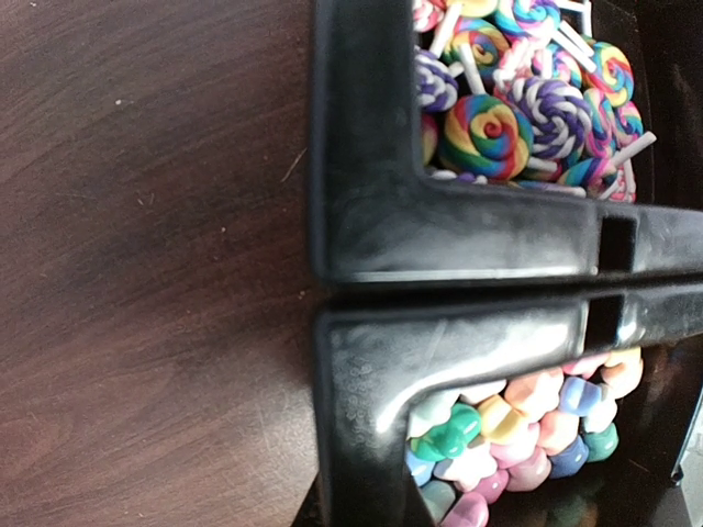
the surface at (472,69) distance from lens	94 mm
the surface at (497,152) camera range	89 mm
the surface at (584,390) z distance from camera	121 mm
larger camera distance the surface at (272,230) or the surface at (568,168)	the surface at (272,230)
straight-line distance the surface at (472,69) to the surface at (466,422)	108 mm
sensor-to-surface at (466,422) distance	108 mm
